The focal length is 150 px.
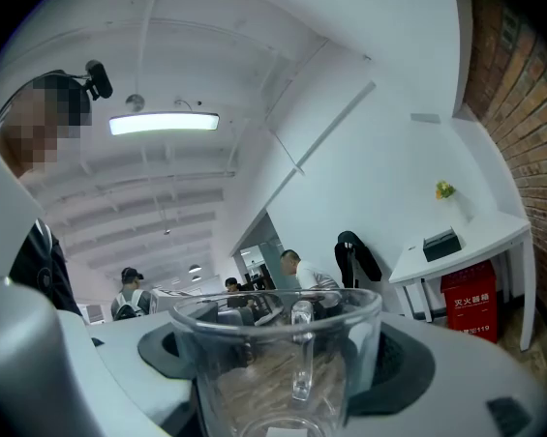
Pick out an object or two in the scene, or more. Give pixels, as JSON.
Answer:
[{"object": "glass cup", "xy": [278, 377]}]

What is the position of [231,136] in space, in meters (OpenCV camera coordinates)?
(-0.756, -1.490, 2.466)

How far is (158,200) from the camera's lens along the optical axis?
123.45 inches

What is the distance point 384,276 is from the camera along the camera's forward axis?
1128 mm

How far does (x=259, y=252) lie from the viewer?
5.019 m

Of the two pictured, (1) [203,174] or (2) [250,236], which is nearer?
(1) [203,174]

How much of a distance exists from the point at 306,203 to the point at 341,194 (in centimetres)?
49.6

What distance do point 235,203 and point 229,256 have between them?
91.58 inches

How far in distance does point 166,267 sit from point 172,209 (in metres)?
3.067

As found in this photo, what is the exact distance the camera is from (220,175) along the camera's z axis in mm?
3020

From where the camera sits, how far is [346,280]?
1018 millimetres

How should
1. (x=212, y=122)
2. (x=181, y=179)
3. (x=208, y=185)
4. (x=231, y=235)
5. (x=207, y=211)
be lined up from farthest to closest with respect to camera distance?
(x=207, y=211) > (x=231, y=235) > (x=208, y=185) > (x=181, y=179) > (x=212, y=122)

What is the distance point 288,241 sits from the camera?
2.245 m

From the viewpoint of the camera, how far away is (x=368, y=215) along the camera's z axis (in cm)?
122.2

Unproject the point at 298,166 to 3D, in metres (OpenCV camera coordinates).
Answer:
(0.313, -0.658, 1.798)

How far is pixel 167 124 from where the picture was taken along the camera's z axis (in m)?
1.197

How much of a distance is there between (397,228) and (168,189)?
418.0cm

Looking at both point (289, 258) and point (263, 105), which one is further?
point (263, 105)
